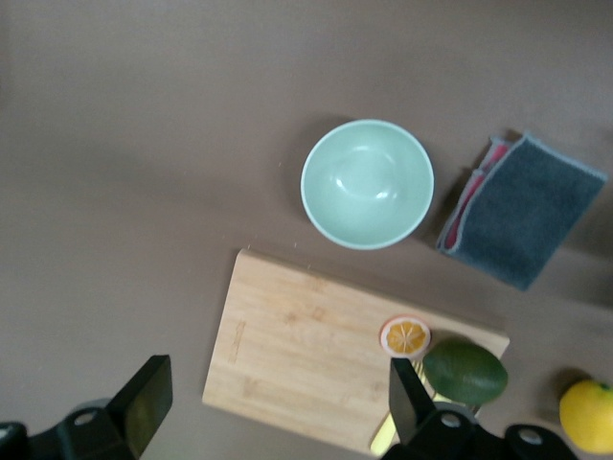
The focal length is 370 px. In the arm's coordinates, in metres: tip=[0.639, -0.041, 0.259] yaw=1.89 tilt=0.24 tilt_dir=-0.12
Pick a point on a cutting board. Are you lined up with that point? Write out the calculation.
Cutting board: pixel (301, 364)
Where the gripper would land: (318, 223)
Gap right in the image ≈ -0.024 m
Gap up in the image ≈ -0.202 m
Image right, in the arm's axes = (cos(yaw), sin(yaw)) = (cos(1.89), sin(1.89)) = (-0.314, 0.949)
Image up, in the arm's axes = (-sin(yaw), cos(yaw)) = (-0.949, -0.314)
Move = gap right * image right + gap up * image up = -0.024 * (-0.314, 0.949) + (-0.202) * (-0.949, -0.314) = (0.199, 0.041) m
New position = tip + move = (0.639, -0.041) + (0.199, 0.041) = (0.838, 0.000) m
Length of the move = sqrt(0.199^2 + 0.041^2) = 0.203 m
Lined up (within 0.02 m)? 0.203 >= 0.02, so no
